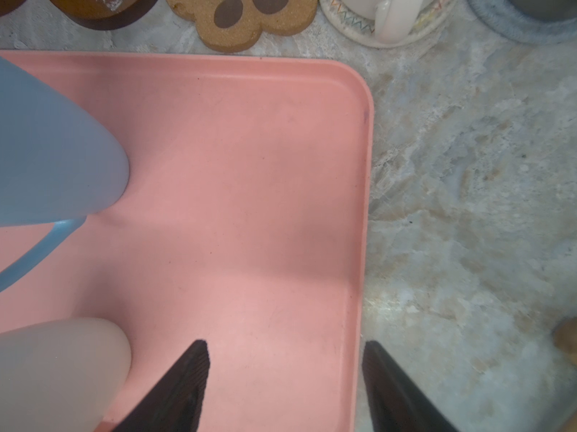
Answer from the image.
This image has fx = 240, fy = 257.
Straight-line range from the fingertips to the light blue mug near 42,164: 14.7 cm.
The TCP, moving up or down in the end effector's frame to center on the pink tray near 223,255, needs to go 2.0 cm down.
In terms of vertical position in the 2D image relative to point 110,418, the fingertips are further up.
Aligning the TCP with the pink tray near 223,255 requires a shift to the left.
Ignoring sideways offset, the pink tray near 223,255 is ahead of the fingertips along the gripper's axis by 9.0 cm.
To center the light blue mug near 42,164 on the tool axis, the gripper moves 12.4 cm to the left and 5.5 cm up.
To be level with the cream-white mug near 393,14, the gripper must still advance 9.7 cm.
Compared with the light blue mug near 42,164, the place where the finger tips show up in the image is lower.
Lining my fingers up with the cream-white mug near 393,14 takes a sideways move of 5.5 cm to the right.
